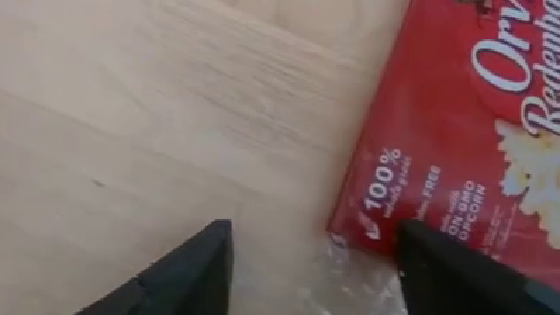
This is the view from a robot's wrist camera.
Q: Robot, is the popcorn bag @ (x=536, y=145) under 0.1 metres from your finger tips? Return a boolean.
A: true
